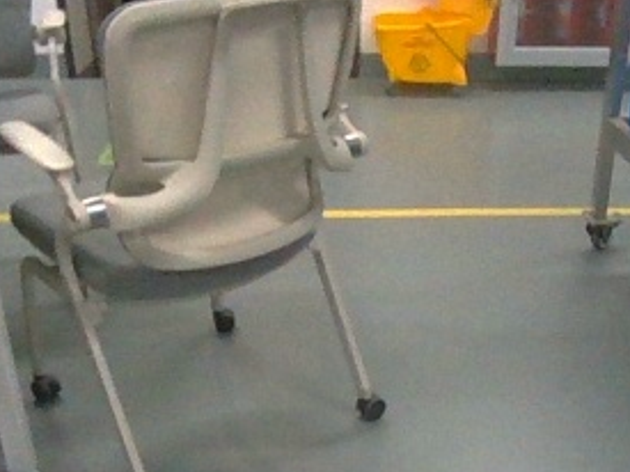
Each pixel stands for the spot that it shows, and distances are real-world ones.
### Straight-line distance, pixel (301, 60) to pixel (207, 221)? Say it as you would aloud.
One foot

### I'd like the distance from the camera to the beige chair near (209, 140). Say it as you would aloud.
Five feet

### Along the viewing direction, how far away is pixel (260, 200)? Say it as you would aloud.
Five feet

